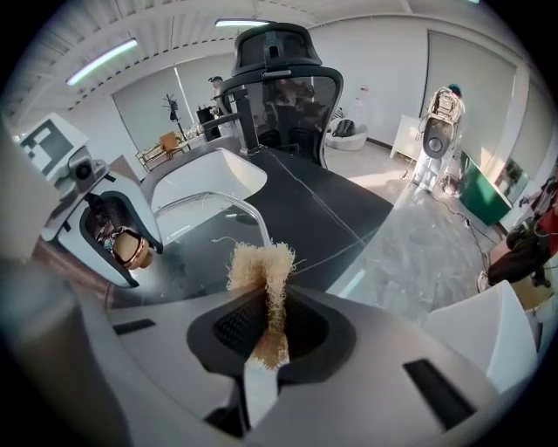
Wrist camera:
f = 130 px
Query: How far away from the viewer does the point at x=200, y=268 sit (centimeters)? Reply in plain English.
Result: About 14.5 centimeters from the camera.
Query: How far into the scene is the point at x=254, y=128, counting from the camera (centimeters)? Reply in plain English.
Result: About 33.4 centimeters from the camera.
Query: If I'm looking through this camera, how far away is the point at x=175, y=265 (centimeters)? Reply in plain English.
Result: The point at x=175, y=265 sits about 15.0 centimeters away.
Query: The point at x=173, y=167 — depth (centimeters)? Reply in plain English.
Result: Estimated at 45.2 centimeters.
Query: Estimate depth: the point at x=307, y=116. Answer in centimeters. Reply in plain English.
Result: The depth is 49.1 centimeters.
